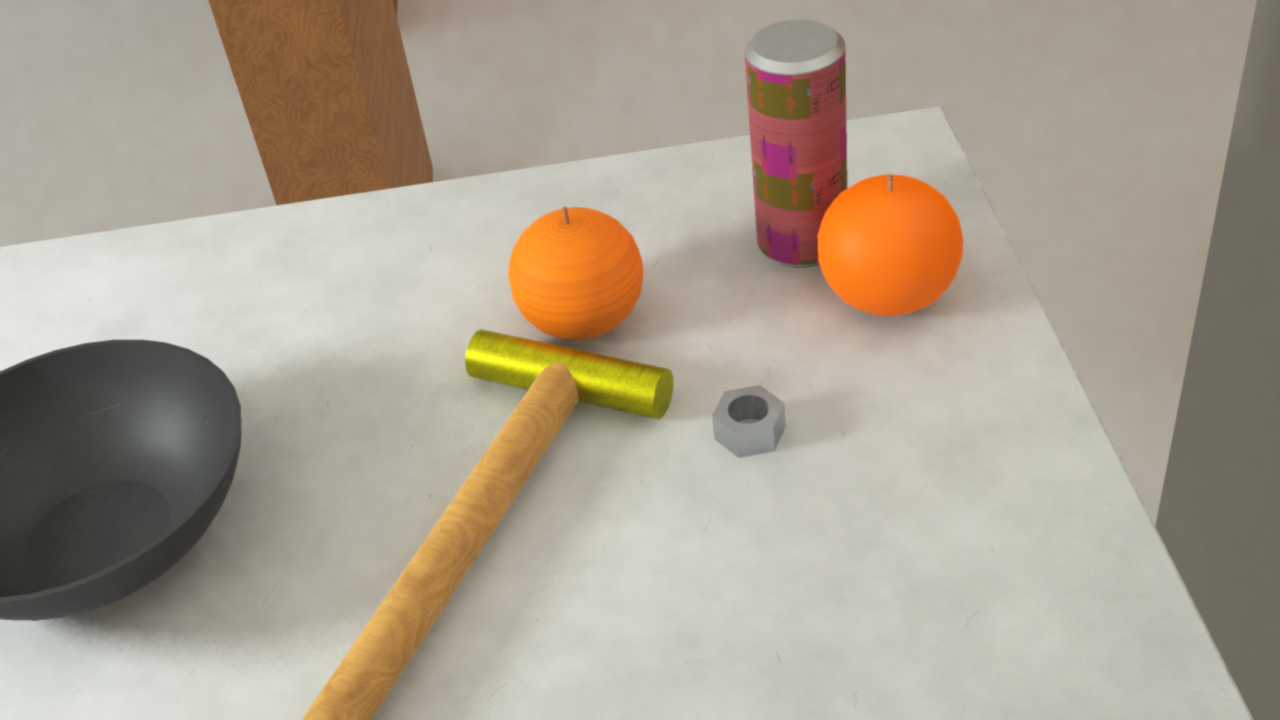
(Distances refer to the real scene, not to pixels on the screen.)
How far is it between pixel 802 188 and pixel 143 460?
1.249ft

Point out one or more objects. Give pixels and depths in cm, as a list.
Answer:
- hammer [484,500]: 68.6 cm
- can [796,134]: 76.6 cm

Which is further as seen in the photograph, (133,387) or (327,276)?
(327,276)

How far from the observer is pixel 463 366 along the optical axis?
2.614 ft

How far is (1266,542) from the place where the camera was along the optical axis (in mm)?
1038

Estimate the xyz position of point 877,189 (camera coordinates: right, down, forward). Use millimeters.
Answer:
(125, -90, 758)

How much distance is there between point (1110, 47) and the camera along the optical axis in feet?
8.746

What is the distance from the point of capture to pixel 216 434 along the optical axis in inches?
28.88

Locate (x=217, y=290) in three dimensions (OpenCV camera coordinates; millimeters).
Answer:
(-256, -42, 874)

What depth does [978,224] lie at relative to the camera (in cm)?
84.3

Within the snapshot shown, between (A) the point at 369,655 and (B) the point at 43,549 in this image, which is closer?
(A) the point at 369,655

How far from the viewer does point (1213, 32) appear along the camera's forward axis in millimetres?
2667

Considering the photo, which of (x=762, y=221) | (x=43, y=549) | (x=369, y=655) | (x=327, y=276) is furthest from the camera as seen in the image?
(x=327, y=276)

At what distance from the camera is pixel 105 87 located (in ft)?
9.721

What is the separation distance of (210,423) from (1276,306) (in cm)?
68.9

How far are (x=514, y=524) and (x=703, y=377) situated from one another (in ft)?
0.444

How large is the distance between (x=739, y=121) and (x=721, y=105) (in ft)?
0.220

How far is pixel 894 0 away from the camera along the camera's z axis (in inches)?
113.55
